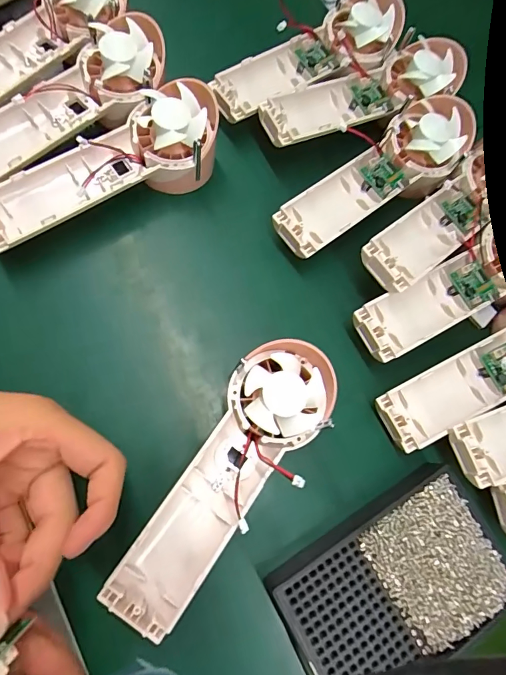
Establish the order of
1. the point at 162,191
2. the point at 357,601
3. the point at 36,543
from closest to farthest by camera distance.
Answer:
the point at 36,543 < the point at 357,601 < the point at 162,191

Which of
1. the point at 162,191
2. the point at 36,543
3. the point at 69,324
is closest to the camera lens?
the point at 36,543

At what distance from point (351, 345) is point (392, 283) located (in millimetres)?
55

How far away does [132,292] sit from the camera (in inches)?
11.31

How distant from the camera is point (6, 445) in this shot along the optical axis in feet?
0.599

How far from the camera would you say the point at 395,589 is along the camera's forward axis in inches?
9.58

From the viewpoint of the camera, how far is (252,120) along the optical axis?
32.7 cm

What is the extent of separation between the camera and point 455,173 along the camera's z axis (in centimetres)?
32.0

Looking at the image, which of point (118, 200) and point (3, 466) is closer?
point (3, 466)

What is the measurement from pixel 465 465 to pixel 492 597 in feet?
0.248

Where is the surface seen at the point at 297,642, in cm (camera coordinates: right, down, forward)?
(2.5, 17.5, 23.1)

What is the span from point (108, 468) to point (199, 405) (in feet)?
0.273

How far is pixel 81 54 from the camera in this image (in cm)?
29.9

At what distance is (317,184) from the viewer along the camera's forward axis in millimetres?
305

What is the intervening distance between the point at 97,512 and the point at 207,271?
0.180 meters

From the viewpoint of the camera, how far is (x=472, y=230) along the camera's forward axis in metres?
0.301

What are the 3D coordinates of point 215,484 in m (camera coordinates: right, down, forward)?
(-0.022, 0.088, 0.241)

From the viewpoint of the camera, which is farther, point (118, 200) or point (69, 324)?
point (118, 200)

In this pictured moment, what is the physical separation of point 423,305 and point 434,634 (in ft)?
0.688

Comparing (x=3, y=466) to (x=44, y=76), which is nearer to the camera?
(x=3, y=466)

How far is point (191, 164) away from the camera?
288 mm

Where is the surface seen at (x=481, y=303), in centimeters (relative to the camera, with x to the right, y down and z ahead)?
(16.4, -2.4, 29.0)

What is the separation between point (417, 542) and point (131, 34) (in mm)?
393
